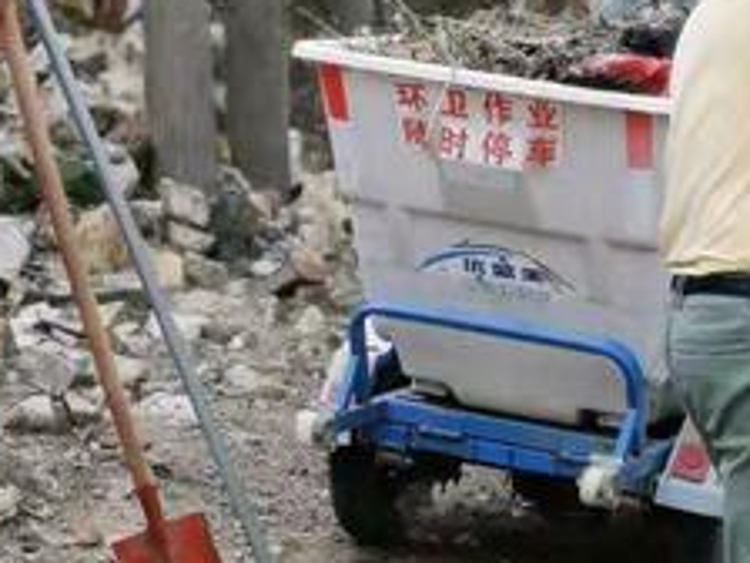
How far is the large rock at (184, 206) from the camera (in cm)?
939.8
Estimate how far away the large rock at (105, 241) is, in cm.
888.3
